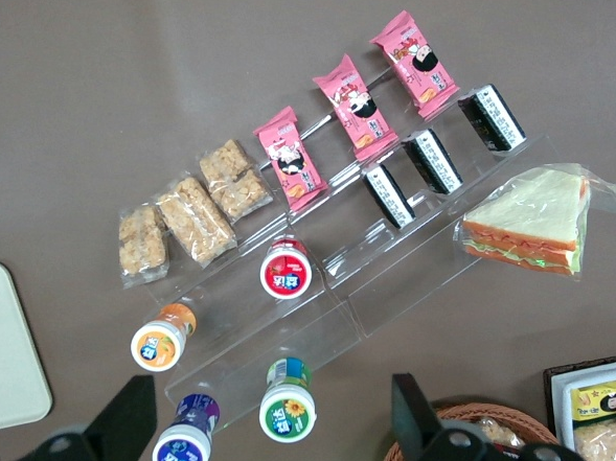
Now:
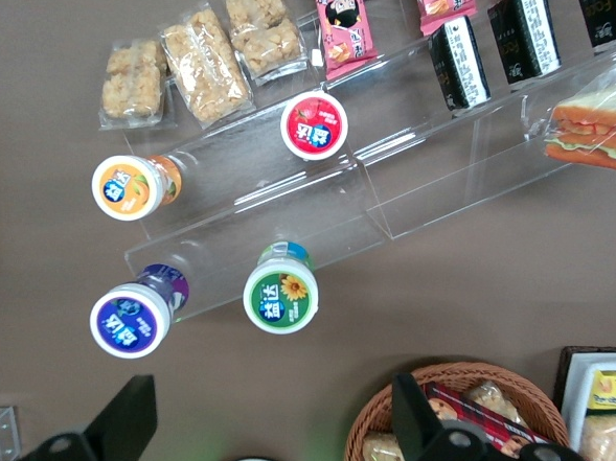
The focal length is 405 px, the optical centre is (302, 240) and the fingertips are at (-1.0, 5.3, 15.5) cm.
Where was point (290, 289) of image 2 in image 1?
[292, 409]
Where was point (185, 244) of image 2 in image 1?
[208, 373]
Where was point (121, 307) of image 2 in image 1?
[173, 447]
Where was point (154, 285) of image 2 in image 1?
[193, 420]
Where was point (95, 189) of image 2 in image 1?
[134, 352]
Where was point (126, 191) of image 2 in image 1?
[157, 351]
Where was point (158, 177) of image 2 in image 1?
[178, 333]
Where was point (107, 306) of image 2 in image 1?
[163, 448]
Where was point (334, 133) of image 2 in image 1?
[301, 277]
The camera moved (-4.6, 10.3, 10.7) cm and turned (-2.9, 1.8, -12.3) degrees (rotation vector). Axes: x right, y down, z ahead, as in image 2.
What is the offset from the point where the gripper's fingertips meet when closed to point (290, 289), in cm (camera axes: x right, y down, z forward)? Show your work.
Match in image 1: (292, 409)
Lens distortion: small
With the camera's turn undone = (292, 409) rotated by (2.9, -1.8, 12.3) degrees = (247, 379)
Parallax in y = 379 - 289 = 90 px
Pixels from centre = 379 - 240 = 139 px
Depth = (focal length · move down - pixels from centre · move ahead) / parallax = (405 · 10.3 - 139 · 10.7) / 90 = (4171.5 - 1487.3) / 90 = 2684.2 / 90 = 29.8 cm
Right of the camera = (x - centre x) · depth / focal length = (290 - 302) · 29.8 / 405 = -0.9 cm
Down from the camera = (y - centre y) · depth / focal length = (289 - 240) · 29.8 / 405 = 3.6 cm
From the fingertips = (right, down, depth) - fingertips = (-0.9, 3.6, 29.8) - (-1.0, 5.3, 15.5) = (0.1, -1.7, 14.3) cm
Between the fingers? no
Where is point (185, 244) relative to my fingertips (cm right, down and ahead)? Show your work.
Match in image 1: (208, 373)
Lens distortion: small
With the camera's turn undone = (208, 373) rotated by (2.9, -1.8, 12.3) degrees = (172, 328)
Parallax in y = 328 - 244 = 84 px
Pixels from centre = 328 - 240 = 88 px
Depth = (focal length · move down - pixels from centre · move ahead) / parallax = (405 · 10.3 - 88 · 10.7) / 84 = (4171.5 - 941.6) / 84 = 3229.9 / 84 = 38.5 cm
Right of the camera = (x - centre x) · depth / focal length = (185 - 302) · 38.5 / 405 = -11.1 cm
Down from the camera = (y - centre y) · depth / focal length = (244 - 240) · 38.5 / 405 = 0.4 cm
From the fingertips = (right, down, depth) - fingertips = (-11.1, 0.4, 38.5) - (-1.0, 5.3, 15.5) = (-10.1, -4.9, 23.0) cm
Between the fingers? no
